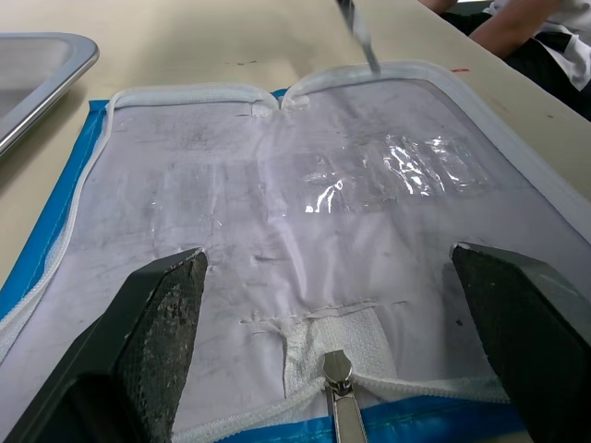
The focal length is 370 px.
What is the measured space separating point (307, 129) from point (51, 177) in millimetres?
105

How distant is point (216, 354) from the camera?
0.281 ft

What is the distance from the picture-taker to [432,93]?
0.170 metres

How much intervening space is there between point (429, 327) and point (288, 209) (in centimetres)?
5.5

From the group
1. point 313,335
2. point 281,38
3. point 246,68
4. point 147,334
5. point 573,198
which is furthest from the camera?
point 281,38

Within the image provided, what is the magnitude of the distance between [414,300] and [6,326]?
10.5cm

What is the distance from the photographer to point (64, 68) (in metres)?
0.187

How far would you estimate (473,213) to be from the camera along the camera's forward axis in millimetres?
113

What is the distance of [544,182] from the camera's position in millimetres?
119

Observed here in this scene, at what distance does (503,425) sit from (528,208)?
6.8 centimetres

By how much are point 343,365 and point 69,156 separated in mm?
137

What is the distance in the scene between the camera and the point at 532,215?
0.363 ft

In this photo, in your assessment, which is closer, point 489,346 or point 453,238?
point 489,346

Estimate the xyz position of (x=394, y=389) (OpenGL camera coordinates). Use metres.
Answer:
(0.021, -0.037, -0.078)

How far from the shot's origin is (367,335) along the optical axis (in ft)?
0.287

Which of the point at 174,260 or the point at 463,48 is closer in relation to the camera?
the point at 174,260

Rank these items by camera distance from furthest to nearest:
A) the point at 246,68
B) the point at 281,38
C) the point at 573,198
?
the point at 281,38, the point at 246,68, the point at 573,198

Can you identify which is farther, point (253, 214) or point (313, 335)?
point (253, 214)

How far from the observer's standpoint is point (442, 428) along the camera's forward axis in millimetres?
73

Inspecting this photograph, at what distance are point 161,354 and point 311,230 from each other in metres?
0.058

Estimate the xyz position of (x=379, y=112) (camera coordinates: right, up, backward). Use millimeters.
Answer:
(36, 47, -161)

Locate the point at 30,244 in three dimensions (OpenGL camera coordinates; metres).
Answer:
(-0.084, -0.008, -0.114)

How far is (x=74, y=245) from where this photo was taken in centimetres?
11.1
